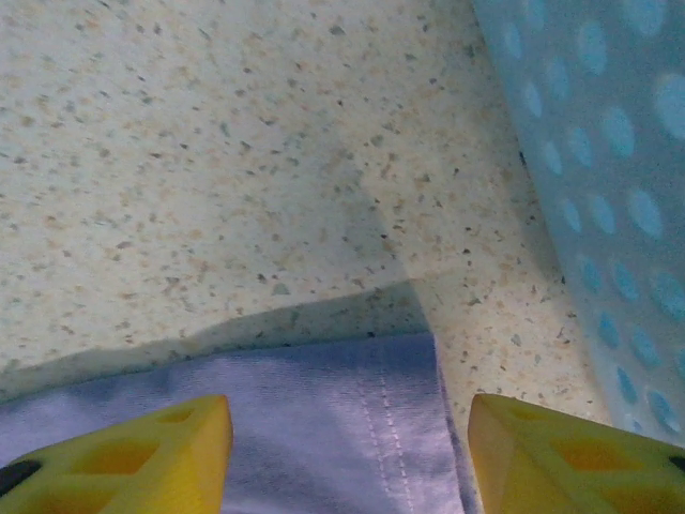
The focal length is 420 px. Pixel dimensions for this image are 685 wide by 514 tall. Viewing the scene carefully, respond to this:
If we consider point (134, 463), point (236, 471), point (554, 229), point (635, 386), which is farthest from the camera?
point (236, 471)

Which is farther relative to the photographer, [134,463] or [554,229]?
[554,229]

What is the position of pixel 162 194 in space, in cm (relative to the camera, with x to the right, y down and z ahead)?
(-5.9, -2.2, 13.5)

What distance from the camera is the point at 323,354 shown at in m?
0.130

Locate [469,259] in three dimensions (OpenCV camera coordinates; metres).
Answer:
(0.038, 0.000, 0.127)

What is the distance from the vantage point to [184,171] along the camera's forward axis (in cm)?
13.3

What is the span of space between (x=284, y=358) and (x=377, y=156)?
0.068 meters

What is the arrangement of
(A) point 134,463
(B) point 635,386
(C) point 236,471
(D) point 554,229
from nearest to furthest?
1. (A) point 134,463
2. (B) point 635,386
3. (D) point 554,229
4. (C) point 236,471

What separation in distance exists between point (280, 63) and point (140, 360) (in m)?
0.107

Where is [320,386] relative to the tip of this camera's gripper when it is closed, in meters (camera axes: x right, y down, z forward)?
(-0.009, 0.004, 0.038)

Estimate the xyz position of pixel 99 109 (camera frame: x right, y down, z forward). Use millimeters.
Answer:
(-79, -49, 135)

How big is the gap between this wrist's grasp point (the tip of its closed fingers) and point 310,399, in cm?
4.3

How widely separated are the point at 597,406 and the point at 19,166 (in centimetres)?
20.1

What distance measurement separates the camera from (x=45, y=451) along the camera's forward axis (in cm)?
6.8

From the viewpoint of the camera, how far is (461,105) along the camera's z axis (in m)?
0.123

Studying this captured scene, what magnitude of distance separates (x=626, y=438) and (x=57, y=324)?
16.3 centimetres

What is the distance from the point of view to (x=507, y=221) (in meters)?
0.124

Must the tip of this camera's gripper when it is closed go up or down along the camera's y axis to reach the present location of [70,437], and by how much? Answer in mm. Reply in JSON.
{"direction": "down", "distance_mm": 26}

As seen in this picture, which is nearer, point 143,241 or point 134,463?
point 134,463

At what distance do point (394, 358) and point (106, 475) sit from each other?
8.4 centimetres

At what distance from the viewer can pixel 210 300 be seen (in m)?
0.136

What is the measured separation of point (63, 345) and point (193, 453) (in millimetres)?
99

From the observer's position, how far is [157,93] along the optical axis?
0.434 feet

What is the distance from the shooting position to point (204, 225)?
134 mm

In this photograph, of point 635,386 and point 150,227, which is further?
point 150,227

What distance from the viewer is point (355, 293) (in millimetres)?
131

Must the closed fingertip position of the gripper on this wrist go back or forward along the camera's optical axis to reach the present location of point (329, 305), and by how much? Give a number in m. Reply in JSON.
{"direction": "forward", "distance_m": 0.039}
